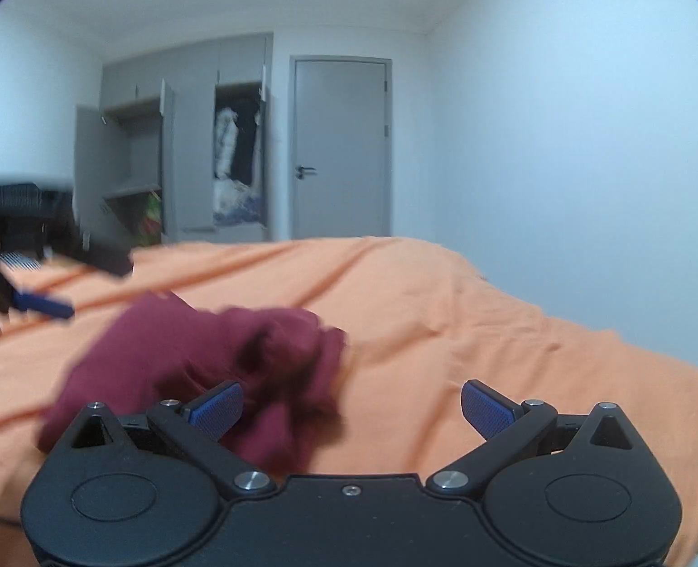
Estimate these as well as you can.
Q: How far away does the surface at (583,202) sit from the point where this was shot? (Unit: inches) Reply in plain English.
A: The estimated depth of the surface at (583,202) from the camera is 47.1 inches.
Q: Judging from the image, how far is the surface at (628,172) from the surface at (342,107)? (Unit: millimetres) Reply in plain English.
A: The real-world distance between the surface at (628,172) and the surface at (342,107) is approximately 2380 millimetres.
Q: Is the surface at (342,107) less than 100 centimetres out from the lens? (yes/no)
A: no
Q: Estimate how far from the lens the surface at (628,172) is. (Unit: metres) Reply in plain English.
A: The estimated depth of the surface at (628,172) from the camera is 0.901 metres.
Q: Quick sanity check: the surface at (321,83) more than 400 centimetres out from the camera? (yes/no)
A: no
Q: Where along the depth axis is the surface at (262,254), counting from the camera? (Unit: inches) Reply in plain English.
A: The z-distance from the camera to the surface at (262,254) is 30.0 inches.
